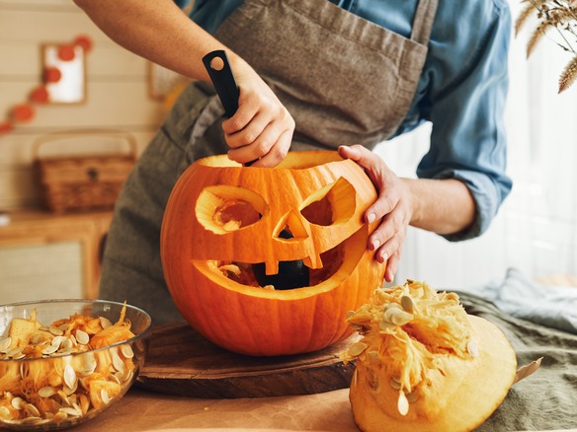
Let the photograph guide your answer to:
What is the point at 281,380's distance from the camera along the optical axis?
81 centimetres

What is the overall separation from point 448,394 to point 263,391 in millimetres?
218

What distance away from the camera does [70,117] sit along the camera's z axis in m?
3.19

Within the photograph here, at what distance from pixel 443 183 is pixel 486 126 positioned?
0.16 meters

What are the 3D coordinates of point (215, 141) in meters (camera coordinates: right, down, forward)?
(-0.12, -0.12, 1.24)

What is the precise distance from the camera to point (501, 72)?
1.20 metres

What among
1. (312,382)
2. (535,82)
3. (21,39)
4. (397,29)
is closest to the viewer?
(312,382)

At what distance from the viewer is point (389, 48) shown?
113cm

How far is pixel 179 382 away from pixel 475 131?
645 mm

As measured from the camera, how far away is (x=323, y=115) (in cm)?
119

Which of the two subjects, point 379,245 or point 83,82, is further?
point 83,82

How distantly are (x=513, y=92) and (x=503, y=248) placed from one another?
0.51 m

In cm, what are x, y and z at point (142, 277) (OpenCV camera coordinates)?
(-26, 11, 131)

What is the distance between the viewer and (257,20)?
114 cm

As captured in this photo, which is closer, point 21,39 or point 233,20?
point 233,20

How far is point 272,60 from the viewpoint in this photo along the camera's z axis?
115 centimetres

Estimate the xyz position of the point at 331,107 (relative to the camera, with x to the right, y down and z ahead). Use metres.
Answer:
(0.07, -0.18, 1.19)

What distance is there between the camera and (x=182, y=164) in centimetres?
124

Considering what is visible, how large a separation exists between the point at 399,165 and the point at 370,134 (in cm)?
159

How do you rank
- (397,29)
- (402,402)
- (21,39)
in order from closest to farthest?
(402,402)
(397,29)
(21,39)

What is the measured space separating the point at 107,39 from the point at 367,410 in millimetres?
2820

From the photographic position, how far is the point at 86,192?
9.84ft
